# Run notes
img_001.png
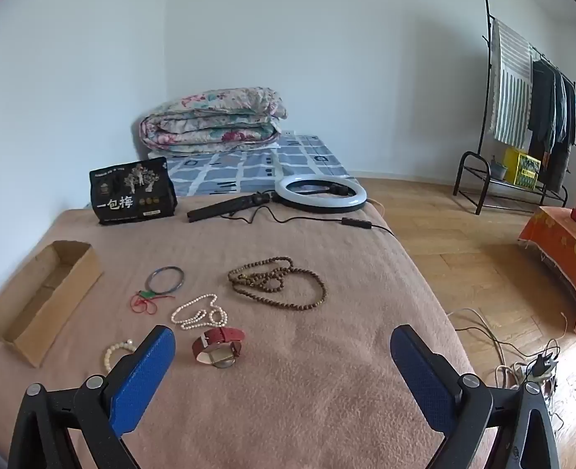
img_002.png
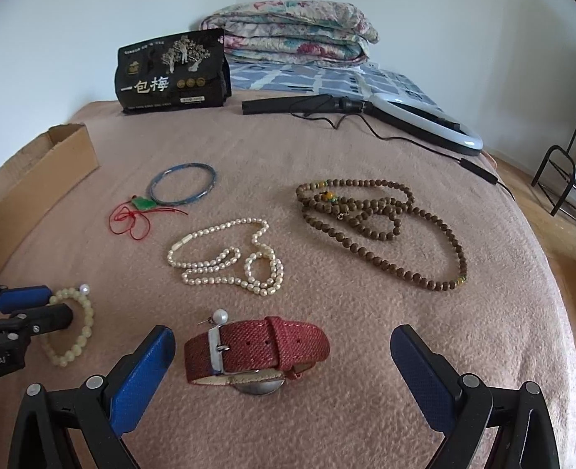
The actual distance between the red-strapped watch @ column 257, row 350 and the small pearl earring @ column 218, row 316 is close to 0.061 metres.
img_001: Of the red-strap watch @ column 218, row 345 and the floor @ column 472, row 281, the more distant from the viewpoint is the floor.
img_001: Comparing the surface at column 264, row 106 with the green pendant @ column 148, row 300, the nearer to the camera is the green pendant @ column 148, row 300.
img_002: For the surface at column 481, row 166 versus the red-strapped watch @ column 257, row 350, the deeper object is the surface at column 481, row 166.
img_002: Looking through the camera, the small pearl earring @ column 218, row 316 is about 0.134 metres away.
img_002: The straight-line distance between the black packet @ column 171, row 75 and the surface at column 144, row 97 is 0.070 metres.
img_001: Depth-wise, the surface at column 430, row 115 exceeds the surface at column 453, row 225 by 0.295 metres.
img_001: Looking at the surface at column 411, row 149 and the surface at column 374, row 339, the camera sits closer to the surface at column 374, row 339.
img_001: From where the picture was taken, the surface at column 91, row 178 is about 0.507 metres away.
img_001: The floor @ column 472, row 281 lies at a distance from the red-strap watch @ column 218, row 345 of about 1.038 metres.
